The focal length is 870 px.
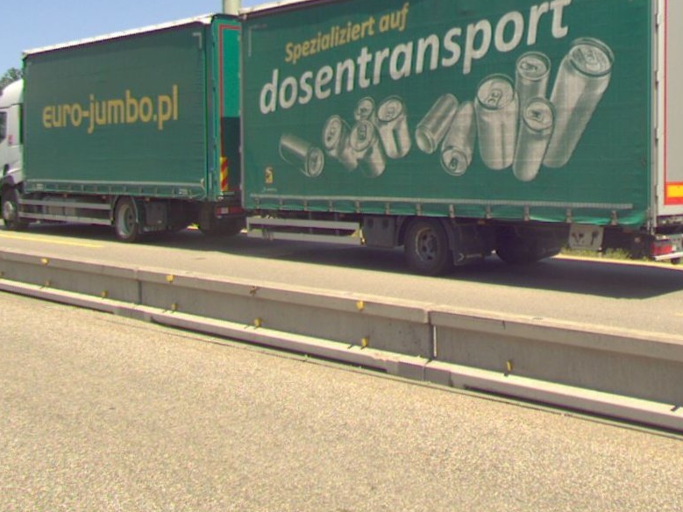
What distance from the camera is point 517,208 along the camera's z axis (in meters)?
10.3

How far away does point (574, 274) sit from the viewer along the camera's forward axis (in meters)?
11.9

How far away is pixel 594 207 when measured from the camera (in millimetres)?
9573

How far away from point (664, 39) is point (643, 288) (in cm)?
317

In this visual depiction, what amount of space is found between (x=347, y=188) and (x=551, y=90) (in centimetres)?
383

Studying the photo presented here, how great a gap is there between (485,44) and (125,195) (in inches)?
367

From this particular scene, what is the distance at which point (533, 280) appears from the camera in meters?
11.3

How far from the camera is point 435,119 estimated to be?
445 inches

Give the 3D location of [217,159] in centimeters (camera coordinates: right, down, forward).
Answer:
(-204, -160, 1515)

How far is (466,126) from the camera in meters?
10.9

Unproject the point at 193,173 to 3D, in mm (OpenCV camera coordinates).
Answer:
(-2540, -1423, 15824)

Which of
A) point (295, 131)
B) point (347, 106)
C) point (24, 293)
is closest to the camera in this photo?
point (24, 293)

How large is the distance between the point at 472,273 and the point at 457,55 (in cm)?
305

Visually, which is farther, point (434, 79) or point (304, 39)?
point (304, 39)

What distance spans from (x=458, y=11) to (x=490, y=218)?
103 inches

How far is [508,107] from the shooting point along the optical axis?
10.4 m

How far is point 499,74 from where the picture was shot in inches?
411

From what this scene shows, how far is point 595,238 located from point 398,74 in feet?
11.3

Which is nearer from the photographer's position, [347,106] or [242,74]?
[347,106]

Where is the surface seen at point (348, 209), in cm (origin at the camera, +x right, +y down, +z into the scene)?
(12, -65, 1280)

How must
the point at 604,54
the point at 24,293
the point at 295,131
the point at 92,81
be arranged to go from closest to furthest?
the point at 604,54
the point at 24,293
the point at 295,131
the point at 92,81

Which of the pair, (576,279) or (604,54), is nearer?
(604,54)

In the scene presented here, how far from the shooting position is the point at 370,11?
1209cm
